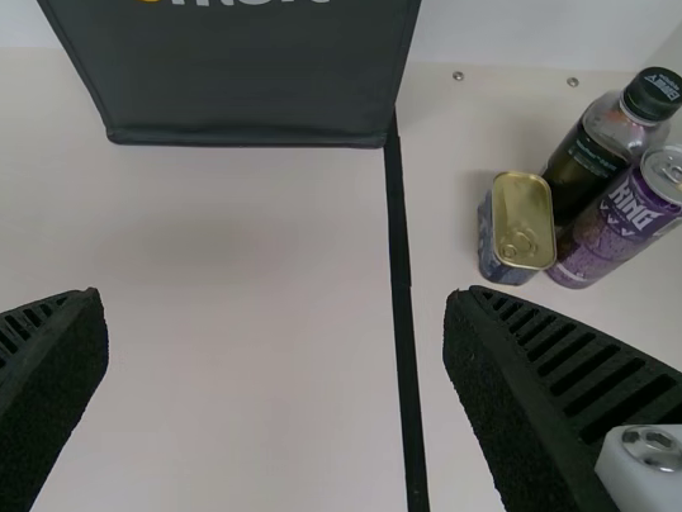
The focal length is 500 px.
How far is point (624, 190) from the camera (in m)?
0.368
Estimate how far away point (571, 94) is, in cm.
58.6
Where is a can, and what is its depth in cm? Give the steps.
Pixel: (663, 190)
Edges: (604, 193), (650, 243)
Size in pixels = √((650 − 604)² + (243 − 193)²) = 68 px
True size ≈ 5.2 cm
Distance from the camera = focal length × true size ÷ size in pixels = 500 × 5.2 ÷ 68 = 38.2 cm
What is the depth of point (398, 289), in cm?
47.0
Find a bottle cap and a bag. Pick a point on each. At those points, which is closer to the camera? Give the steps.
Bottle cap: pixel (656, 93), depth ≈ 36.8 cm
Bag: pixel (190, 55), depth ≈ 40.7 cm
Comparison: 36.8 < 40.7
Closer to the camera: bottle cap
